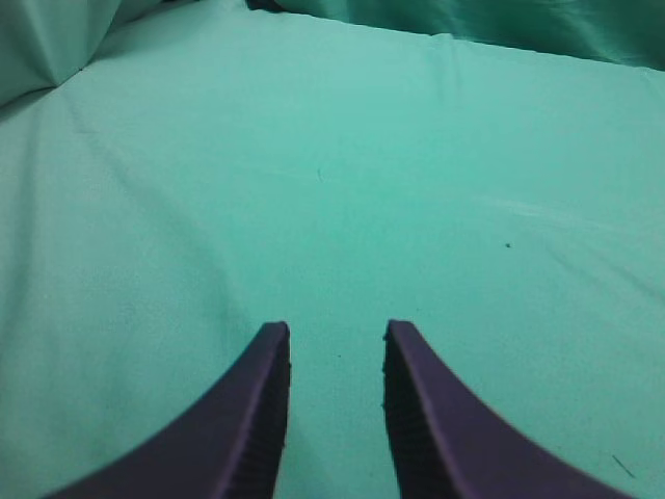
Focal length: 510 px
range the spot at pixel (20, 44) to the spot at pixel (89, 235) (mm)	194
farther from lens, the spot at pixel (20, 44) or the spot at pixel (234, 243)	spot at pixel (20, 44)
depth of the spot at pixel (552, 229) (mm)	363
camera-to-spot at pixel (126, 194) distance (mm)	356
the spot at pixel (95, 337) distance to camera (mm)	269
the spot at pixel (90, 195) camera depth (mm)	352
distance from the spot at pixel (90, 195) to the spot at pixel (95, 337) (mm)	122
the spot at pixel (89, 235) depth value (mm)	324
